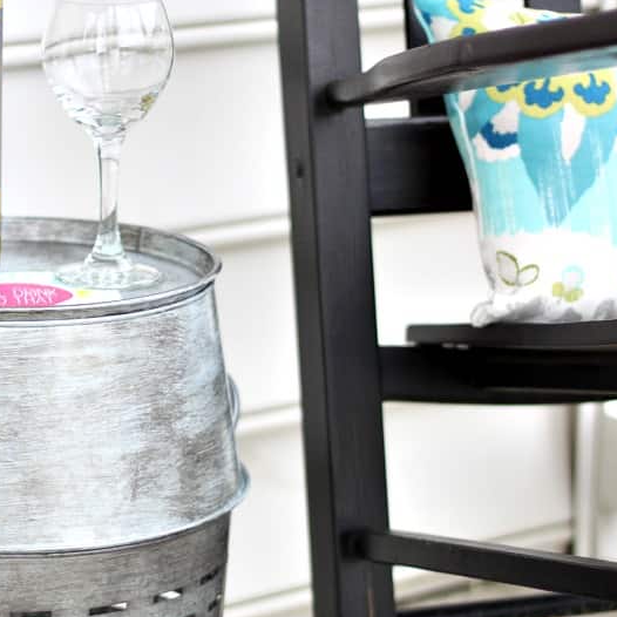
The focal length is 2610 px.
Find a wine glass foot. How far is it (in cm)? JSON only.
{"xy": [108, 275], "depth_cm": 162.9}
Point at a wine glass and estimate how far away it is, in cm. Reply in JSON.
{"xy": [107, 101], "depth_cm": 162.7}
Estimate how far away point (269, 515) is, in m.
2.216
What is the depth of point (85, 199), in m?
2.034
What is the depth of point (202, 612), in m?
1.628
